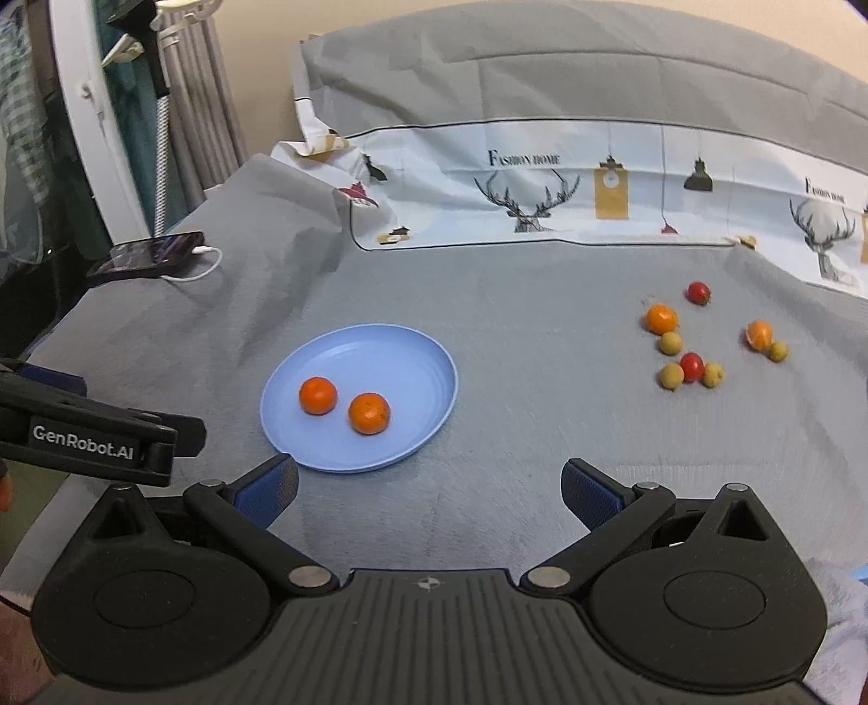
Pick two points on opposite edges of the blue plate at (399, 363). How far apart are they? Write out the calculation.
Physical size ~ 19.8 cm
Edge pixels: (261, 421), (457, 375)
Apparent size = sqrt((457 - 261)**2 + (421 - 375)**2) = 201 px
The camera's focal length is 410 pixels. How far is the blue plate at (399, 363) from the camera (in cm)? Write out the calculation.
Distance from the camera = focal length * physical size / apparent size = 410 * 19.8 / 201 = 40.4 cm
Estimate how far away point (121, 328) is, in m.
0.308
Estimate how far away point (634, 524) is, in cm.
7.1
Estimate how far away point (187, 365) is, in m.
0.359
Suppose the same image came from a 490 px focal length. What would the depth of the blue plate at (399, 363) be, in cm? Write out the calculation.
Distance from the camera = focal length * physical size / apparent size = 490 * 19.8 / 201 = 48.3 cm
